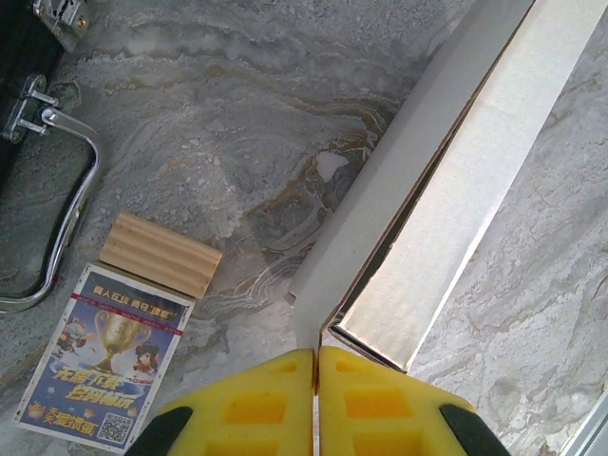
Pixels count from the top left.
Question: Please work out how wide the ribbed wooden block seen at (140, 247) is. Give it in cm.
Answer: 2.9 centimetres

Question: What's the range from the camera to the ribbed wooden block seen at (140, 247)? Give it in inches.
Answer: 8.0 inches

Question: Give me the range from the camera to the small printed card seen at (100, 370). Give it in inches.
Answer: 7.6 inches

